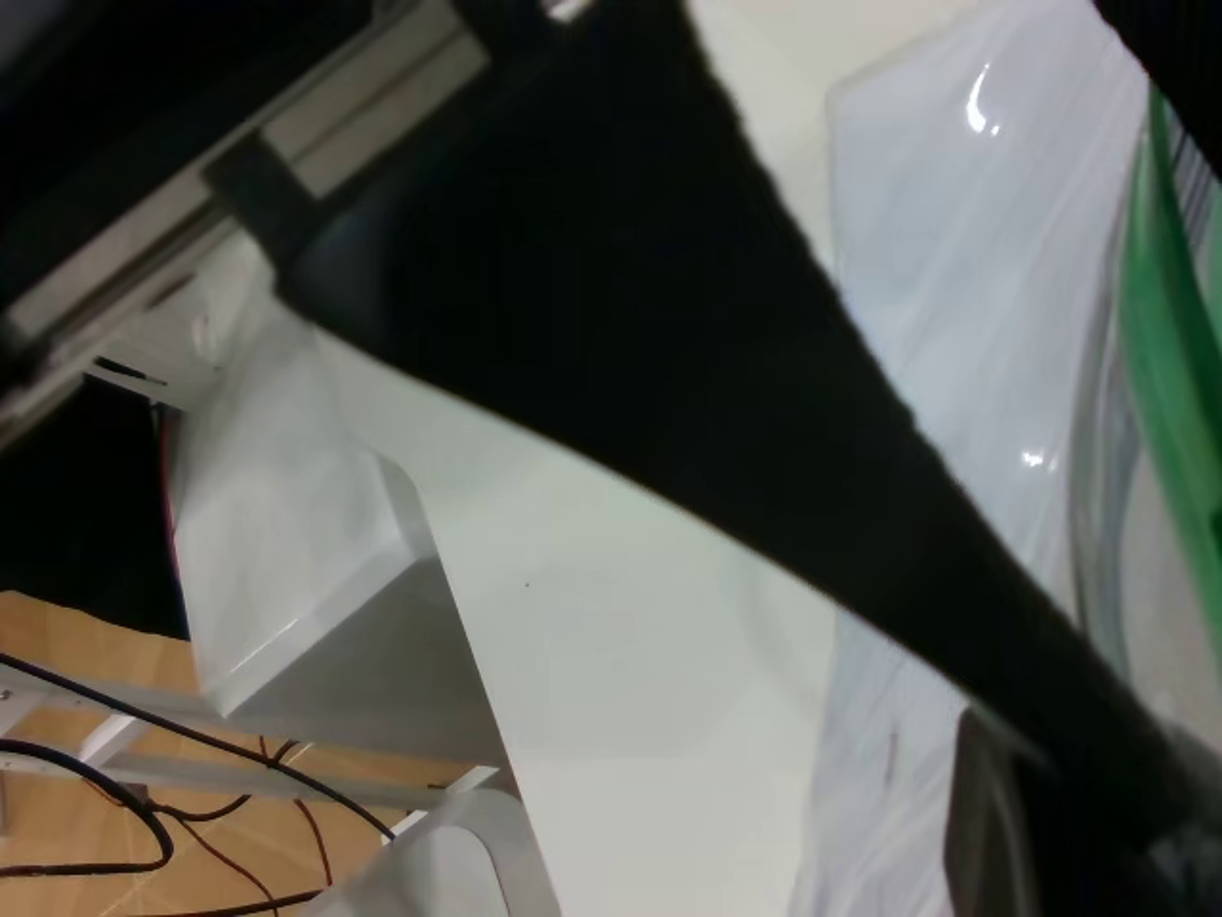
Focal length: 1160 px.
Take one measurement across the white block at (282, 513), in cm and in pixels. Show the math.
Real size ≈ 42.9 cm
Edges: (229, 356), (363, 748)
Apparent size = √((363 - 229)² + (748 - 356)²) = 414 px
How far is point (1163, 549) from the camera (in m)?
0.294
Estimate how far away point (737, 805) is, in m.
0.346
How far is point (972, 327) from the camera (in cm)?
34.3
